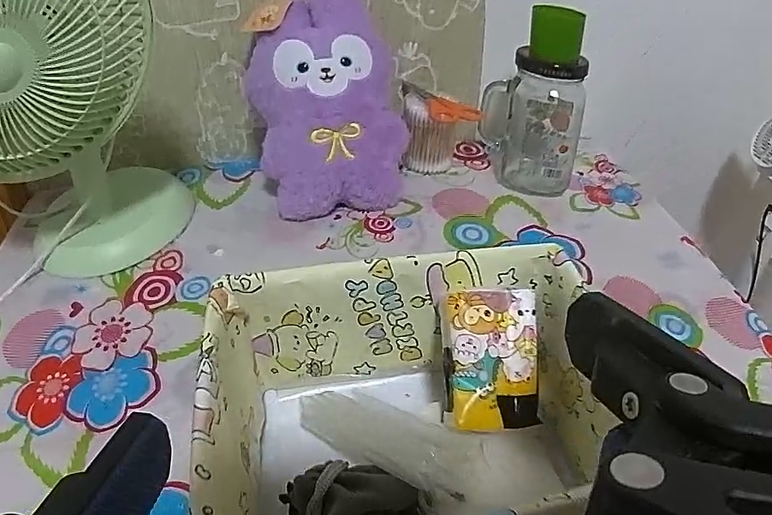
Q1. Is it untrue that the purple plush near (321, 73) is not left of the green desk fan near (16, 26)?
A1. no

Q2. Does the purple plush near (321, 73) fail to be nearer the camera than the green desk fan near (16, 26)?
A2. yes

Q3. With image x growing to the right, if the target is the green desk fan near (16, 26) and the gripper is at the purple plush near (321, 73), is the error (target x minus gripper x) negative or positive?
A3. negative

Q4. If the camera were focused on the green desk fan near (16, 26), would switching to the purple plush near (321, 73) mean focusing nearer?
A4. no

